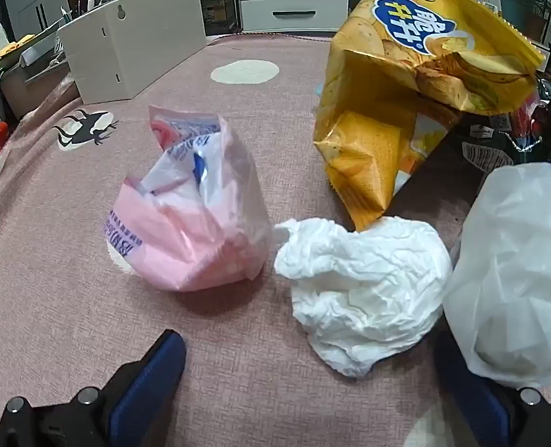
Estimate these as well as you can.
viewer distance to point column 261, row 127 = 20.7 cm
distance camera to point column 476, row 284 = 6.2 cm
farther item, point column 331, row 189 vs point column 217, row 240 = Point column 331, row 189
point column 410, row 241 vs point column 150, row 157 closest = Point column 410, row 241
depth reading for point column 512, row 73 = 6.4 cm
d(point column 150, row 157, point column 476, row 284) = 20.6 cm
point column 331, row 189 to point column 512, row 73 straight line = 11.0 cm
